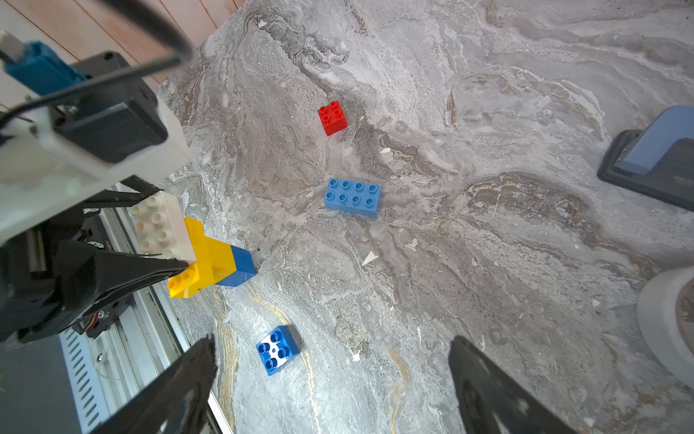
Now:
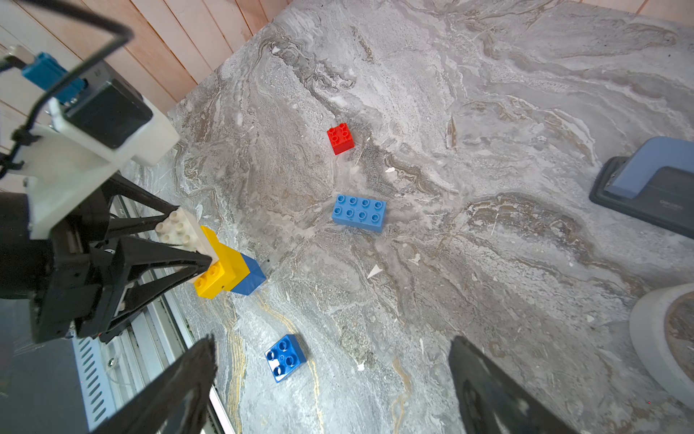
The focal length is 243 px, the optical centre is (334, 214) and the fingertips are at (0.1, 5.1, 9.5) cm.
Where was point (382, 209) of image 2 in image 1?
[377, 193]
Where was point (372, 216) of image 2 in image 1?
[367, 200]
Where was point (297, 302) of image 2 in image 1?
[289, 292]
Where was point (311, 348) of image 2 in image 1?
[305, 339]
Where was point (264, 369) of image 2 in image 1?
[256, 361]
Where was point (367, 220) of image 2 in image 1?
[361, 204]
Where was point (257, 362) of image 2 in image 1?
[249, 354]
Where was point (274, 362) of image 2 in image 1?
[266, 355]
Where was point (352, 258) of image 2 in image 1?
[346, 245]
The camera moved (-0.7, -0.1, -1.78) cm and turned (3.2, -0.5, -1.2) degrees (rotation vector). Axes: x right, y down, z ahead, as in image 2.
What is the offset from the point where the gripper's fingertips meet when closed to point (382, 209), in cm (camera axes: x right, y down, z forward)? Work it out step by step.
In image 1: (377, 193)
Lens distortion: small
Without the rotation = (377, 193) rotated by (-3.2, 0.5, 1.2) degrees = (379, 208)
Shift in x = 379 - 382 = -3 px, too small to triangulate
Depth ≈ 30.1 cm
Right of the camera = (x - centre x) · depth / focal length = (382 - 334) · 30.1 / 243 = 5.9 cm
Down from the camera = (y - centre y) · depth / focal length = (209 - 214) · 30.1 / 243 = -0.6 cm
Offset = (right, down, depth) - fingertips = (5.9, -0.6, 30.1) - (0.1, 5.1, 9.5) = (5.8, -5.7, 20.6) cm
Between the fingers? no
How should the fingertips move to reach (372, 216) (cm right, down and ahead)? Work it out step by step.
In image 1: (367, 200)
Lens distortion: small
Without the rotation = (367, 200) rotated by (-3.2, 0.5, 1.2) degrees = (369, 214)
Shift in x = 369 - 372 = -3 px, too small to triangulate
Depth ≈ 29.8 cm
Right of the camera ≈ 4.8 cm
Down from the camera ≈ 0.3 cm
Offset = (right, down, depth) - fingertips = (4.8, 0.3, 29.8) - (0.1, 5.1, 9.5) = (4.7, -4.8, 20.3) cm
Between the fingers? no
